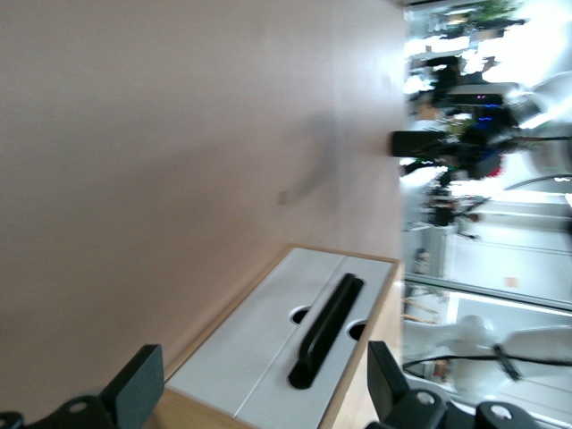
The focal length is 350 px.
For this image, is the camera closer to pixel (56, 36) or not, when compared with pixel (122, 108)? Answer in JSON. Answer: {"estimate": true}
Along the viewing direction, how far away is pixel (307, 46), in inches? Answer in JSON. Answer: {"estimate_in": 25.4}
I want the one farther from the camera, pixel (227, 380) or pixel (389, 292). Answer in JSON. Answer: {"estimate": "pixel (389, 292)"}
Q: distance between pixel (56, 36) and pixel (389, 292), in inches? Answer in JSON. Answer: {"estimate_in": 18.2}
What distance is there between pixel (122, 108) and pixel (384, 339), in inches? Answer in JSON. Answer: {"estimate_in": 16.7}
